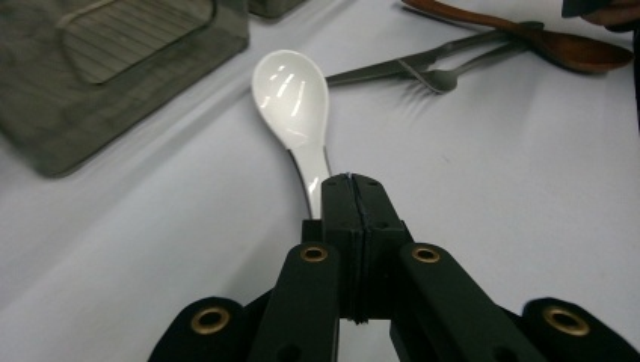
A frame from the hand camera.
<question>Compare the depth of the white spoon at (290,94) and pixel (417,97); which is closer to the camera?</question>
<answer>the white spoon at (290,94)</answer>
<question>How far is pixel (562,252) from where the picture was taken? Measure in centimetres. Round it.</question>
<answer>16 centimetres</answer>
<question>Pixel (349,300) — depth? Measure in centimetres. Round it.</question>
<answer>8 centimetres</answer>
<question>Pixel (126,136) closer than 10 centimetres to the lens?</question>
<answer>no</answer>
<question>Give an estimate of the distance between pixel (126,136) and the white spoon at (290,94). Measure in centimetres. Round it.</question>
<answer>9 centimetres</answer>
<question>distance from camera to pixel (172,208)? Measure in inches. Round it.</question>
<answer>6 inches</answer>
